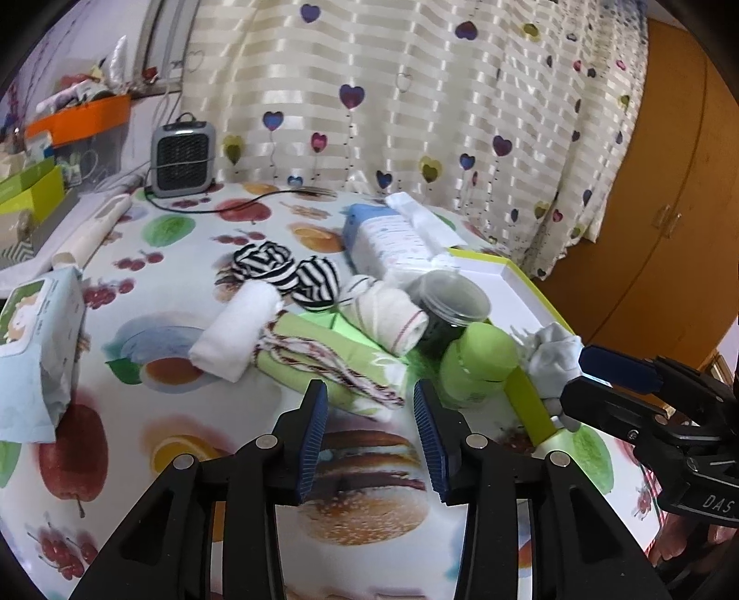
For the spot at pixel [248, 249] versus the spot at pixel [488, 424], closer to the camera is the spot at pixel [488, 424].
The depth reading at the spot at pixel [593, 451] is 0.214m.
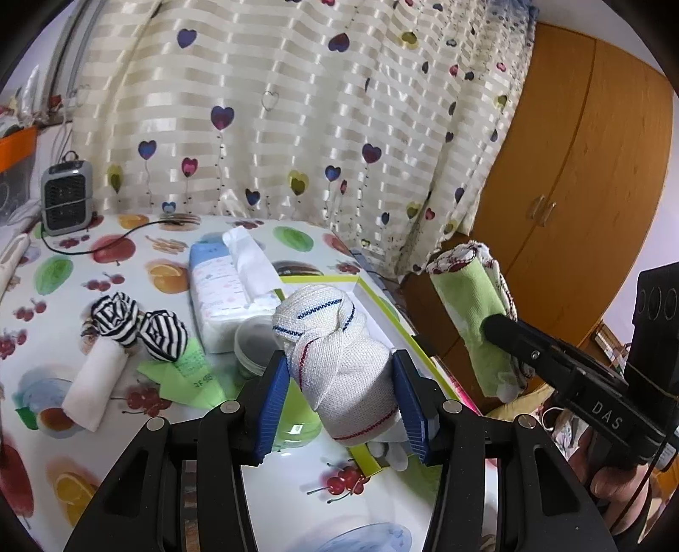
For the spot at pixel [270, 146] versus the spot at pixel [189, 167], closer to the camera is the spot at pixel [189, 167].
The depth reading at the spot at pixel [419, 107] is 0.666m.
